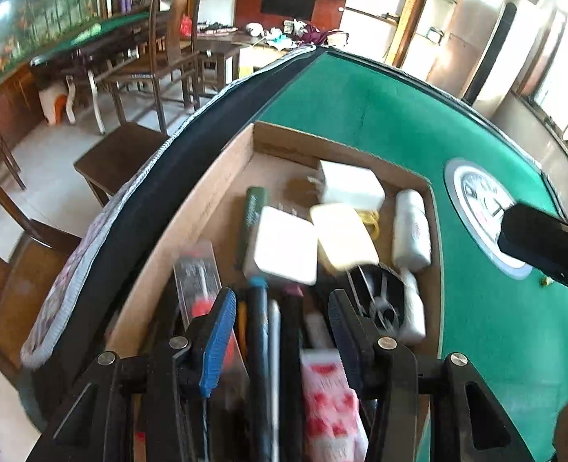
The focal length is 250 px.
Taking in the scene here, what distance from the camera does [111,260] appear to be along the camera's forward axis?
0.161 metres

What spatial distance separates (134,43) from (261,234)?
1.630m

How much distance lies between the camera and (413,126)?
0.360m

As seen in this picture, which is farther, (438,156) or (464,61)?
(464,61)

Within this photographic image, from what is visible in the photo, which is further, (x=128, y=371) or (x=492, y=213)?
(x=492, y=213)

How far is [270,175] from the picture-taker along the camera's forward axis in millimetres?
243

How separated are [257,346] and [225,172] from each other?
14.1cm

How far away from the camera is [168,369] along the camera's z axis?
2.57 inches

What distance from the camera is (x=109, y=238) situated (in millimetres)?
170

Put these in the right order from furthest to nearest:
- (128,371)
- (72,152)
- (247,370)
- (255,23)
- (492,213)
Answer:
1. (255,23)
2. (72,152)
3. (492,213)
4. (247,370)
5. (128,371)

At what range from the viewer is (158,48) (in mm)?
957

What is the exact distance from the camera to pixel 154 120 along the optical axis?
138.8cm

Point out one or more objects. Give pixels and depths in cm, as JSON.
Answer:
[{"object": "green felt table", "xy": [366, 132], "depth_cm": 31.3}, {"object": "dark green tube", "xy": [253, 210], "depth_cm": 20.3}, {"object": "flatter white square charger", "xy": [282, 250], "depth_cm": 17.8}, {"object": "white cylindrical bottle", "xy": [410, 231], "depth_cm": 18.8}, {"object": "white cube-shaped plug charger", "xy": [351, 183], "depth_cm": 22.7}, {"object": "shallow brown cardboard box", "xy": [219, 181], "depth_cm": 20.1}]

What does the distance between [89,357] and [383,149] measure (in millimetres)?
369

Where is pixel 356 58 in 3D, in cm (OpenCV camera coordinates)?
(19.0, -45.6, 53.7)

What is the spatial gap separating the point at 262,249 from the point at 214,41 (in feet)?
6.075

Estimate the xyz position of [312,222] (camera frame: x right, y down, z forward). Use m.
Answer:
(0.023, -0.007, 0.205)

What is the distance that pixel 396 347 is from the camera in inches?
2.64
